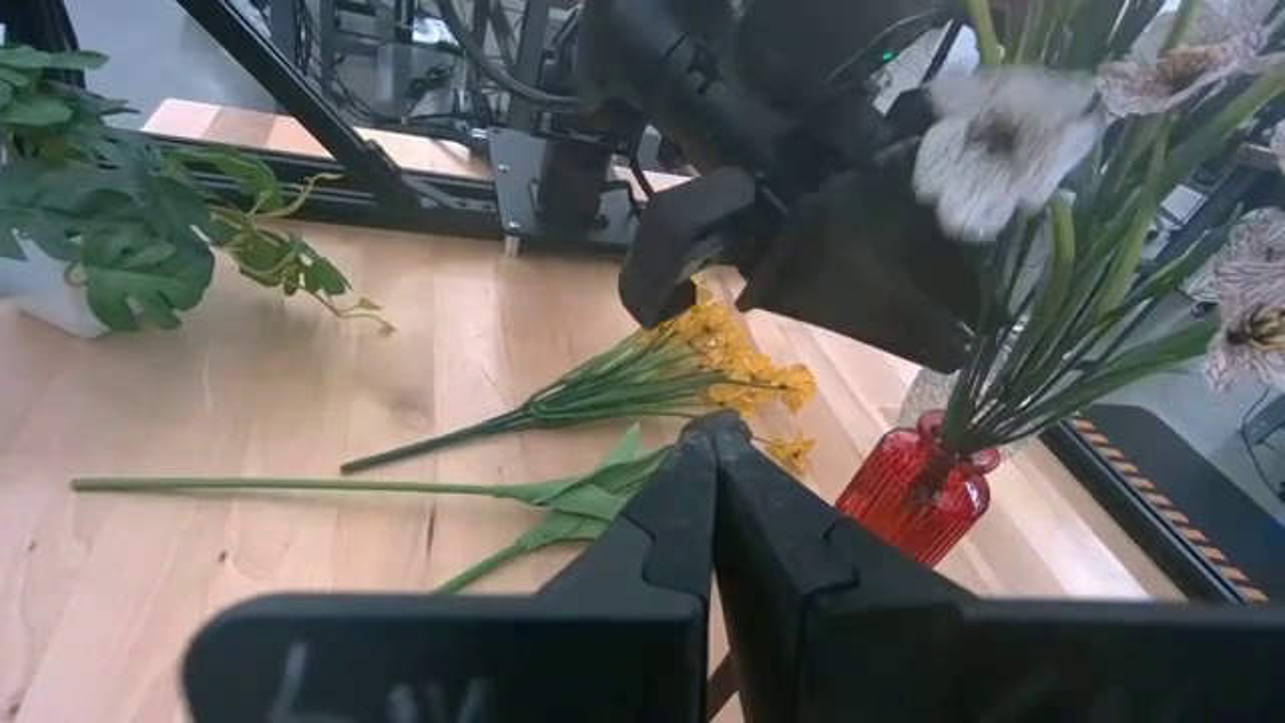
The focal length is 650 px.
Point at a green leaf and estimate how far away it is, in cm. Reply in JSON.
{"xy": [145, 284], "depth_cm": 29.1}
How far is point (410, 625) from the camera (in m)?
0.033
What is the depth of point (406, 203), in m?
0.508
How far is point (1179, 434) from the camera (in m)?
2.370
